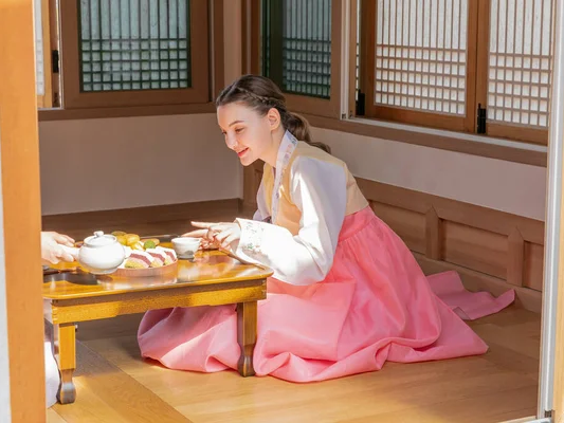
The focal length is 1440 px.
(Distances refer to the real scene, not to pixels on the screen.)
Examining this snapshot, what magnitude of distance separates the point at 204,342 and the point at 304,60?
3.27m

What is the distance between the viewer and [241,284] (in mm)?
4575

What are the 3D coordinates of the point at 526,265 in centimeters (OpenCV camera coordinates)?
(102, 23, 600)

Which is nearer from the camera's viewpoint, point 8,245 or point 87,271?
point 8,245

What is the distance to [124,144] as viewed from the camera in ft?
27.4

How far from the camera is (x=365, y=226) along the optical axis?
17.0ft

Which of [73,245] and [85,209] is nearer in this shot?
[73,245]

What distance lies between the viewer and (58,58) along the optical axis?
26.7ft

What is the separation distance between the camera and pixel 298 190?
4.83 metres

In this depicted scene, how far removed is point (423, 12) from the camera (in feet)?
22.5

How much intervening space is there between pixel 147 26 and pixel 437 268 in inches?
108

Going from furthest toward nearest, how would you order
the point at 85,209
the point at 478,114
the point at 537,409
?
the point at 85,209
the point at 478,114
the point at 537,409

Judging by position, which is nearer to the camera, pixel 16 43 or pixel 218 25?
pixel 16 43

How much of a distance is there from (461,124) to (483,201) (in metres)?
0.49

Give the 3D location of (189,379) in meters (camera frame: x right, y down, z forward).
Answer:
(-0.30, 0.55, 4.76)

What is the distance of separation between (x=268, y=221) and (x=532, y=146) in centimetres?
134

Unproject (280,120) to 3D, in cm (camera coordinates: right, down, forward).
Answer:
(0, -32, 503)

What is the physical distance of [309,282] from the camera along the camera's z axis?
4.84 m

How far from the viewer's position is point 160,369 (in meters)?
4.89

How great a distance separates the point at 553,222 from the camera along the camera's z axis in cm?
371

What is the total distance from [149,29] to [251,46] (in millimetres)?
620

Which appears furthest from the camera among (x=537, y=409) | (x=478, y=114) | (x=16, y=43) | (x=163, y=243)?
(x=478, y=114)

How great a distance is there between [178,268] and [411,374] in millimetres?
870
